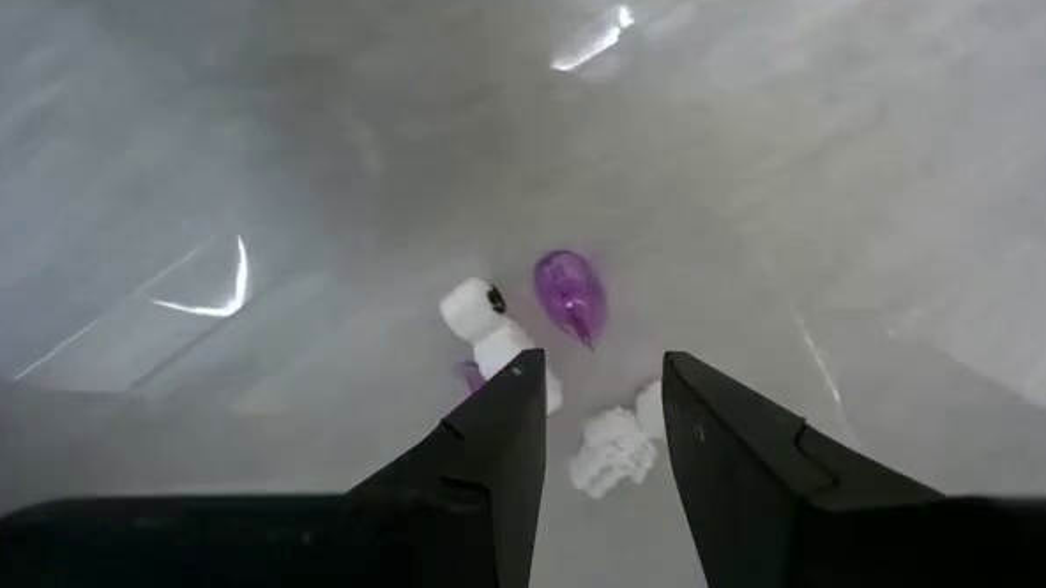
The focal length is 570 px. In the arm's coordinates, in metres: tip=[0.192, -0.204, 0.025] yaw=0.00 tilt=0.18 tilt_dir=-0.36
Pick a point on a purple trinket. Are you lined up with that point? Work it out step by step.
Purple trinket: pixel (568, 292)
Spot straight below the gripper: (575, 302)
Error right in the picture: about -0.002 m
Error up in the picture: about 0.002 m
Picture right, in the arm's axes = (cos(yaw), sin(yaw)) = (cos(0.00), sin(0.00)) = (1.000, 0.000)
Picture up, in the arm's axes = (-sin(yaw), cos(yaw)) = (0.000, 1.000)
Move = error right * picture right + error up * picture up = -0.002 * (1.000, 0.000) + 0.002 * (0.000, 1.000) = (-0.002, 0.002) m
Goal = tip + move = (0.192, -0.204) + (-0.002, 0.002) = (0.190, -0.202) m
Length of the move = sqrt((-0.002)^2 + 0.002^2) = 0.003 m
Lined up (within 0.02 m)? 0.003 < 0.02, so yes
